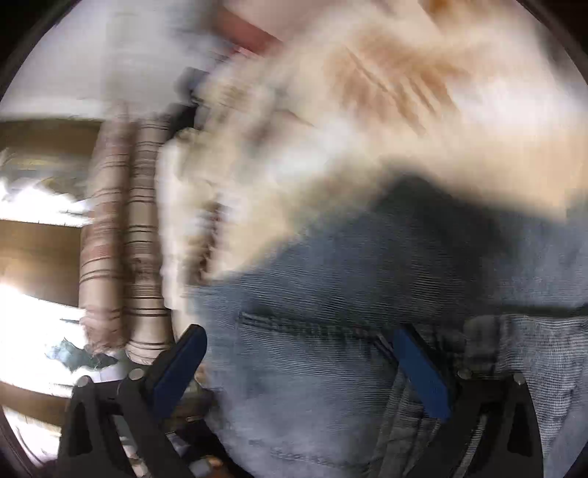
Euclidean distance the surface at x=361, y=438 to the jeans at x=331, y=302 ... 82 mm
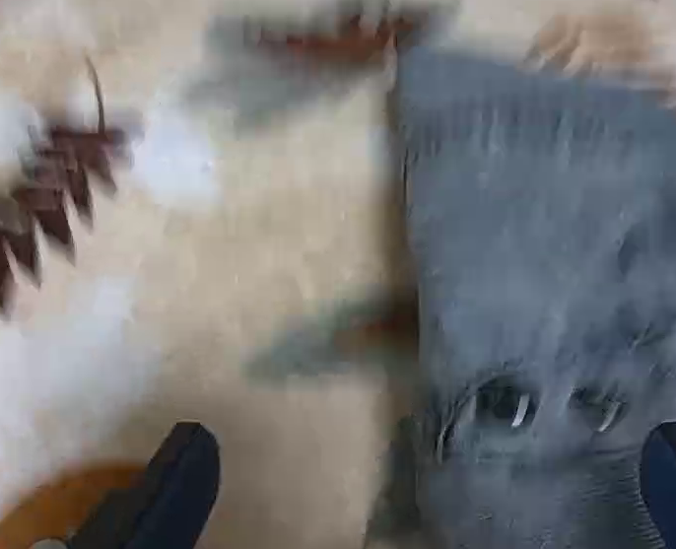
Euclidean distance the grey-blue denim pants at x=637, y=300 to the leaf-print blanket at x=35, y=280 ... 220 mm
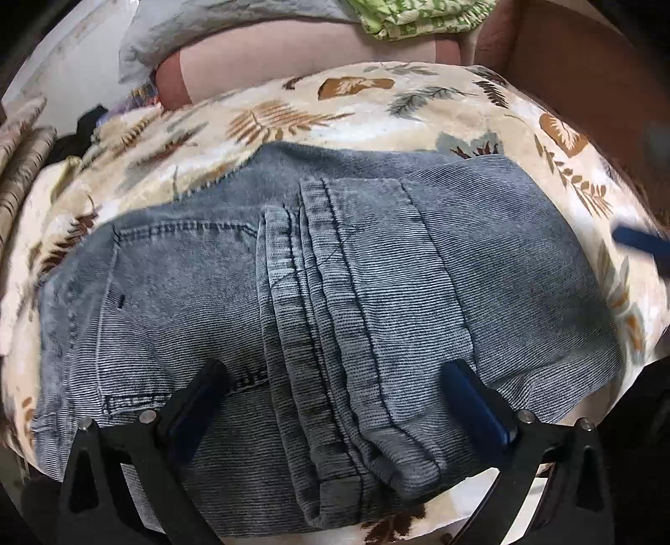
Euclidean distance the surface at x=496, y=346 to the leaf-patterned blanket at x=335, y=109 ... 311 mm
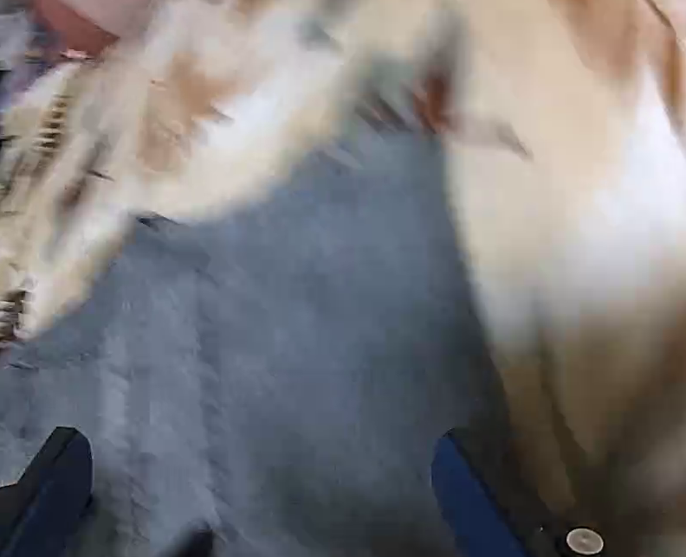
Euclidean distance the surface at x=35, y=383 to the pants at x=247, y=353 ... 197 mm
